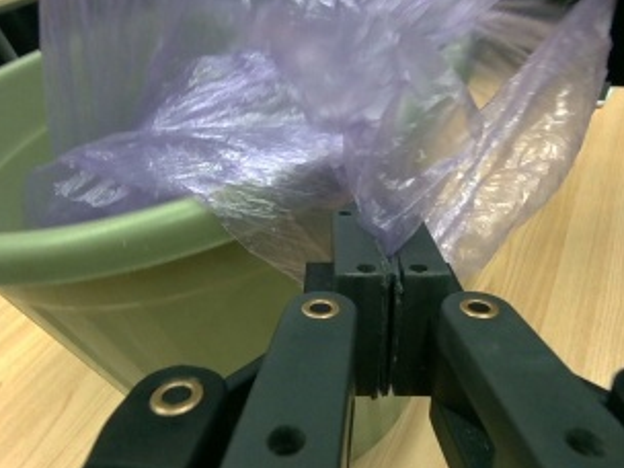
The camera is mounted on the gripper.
| proximity winner the surface at (x=581, y=343) vs the green bucket at (x=27, y=243) | The green bucket at (x=27, y=243) |
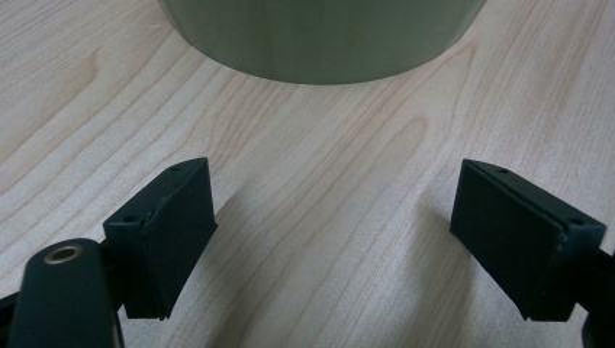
| proximity winner the surface at (x=41, y=99) vs the surface at (x=414, y=261) | The surface at (x=414, y=261) |
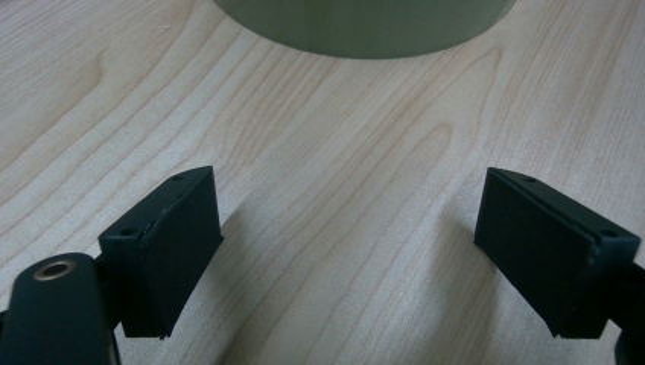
| proximity winner the bucket at (x=365, y=26) vs the surface at (x=545, y=266) | The surface at (x=545, y=266) |
